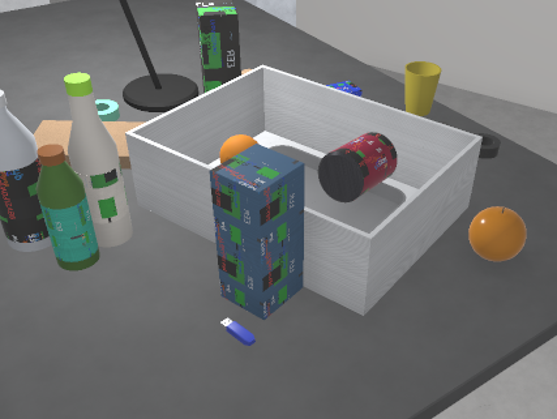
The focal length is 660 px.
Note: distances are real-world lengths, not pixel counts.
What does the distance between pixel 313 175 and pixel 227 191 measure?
35.5cm

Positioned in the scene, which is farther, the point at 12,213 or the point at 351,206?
the point at 351,206

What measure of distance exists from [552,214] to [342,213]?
1.053 feet

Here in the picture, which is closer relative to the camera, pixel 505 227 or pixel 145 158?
pixel 505 227

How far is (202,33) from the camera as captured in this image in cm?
108.5

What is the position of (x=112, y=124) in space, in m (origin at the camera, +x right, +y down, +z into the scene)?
(-0.281, -0.143, 1.173)

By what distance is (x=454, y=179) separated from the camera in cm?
90.2

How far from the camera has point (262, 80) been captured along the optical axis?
114.4 centimetres

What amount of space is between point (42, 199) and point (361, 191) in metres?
0.408

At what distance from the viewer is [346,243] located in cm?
77.0

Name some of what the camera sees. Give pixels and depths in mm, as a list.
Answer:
- cup (420,86): 1211 mm
- plug (238,332): 777 mm
- bottle (11,172): 856 mm
- can (358,166): 898 mm

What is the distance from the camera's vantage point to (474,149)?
92.4cm

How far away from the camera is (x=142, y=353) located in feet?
2.513

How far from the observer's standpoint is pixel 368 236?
0.744 meters

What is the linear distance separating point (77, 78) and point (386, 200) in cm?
46.4

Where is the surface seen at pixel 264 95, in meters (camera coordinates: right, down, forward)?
(-0.023, -0.193, 1.161)

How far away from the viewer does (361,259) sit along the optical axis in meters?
0.765

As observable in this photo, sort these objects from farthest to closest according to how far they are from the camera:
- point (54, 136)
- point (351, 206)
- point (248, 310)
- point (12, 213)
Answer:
point (54, 136) > point (351, 206) > point (12, 213) > point (248, 310)
